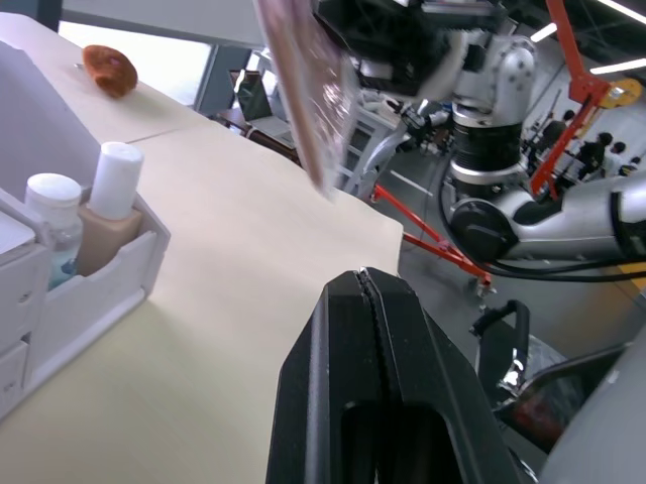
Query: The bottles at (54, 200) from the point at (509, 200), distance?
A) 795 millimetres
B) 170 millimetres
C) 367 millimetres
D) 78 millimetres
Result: C
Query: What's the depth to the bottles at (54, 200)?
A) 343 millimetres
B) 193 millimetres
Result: B
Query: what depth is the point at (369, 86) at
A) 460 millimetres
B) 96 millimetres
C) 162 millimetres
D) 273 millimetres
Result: D
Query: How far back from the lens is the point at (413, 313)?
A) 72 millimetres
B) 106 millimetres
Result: A
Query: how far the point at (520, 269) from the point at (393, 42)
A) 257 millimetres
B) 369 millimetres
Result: A
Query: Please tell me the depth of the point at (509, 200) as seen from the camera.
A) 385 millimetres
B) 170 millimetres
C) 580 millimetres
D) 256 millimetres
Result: A
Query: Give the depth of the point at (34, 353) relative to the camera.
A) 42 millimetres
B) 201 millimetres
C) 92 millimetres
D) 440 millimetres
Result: B
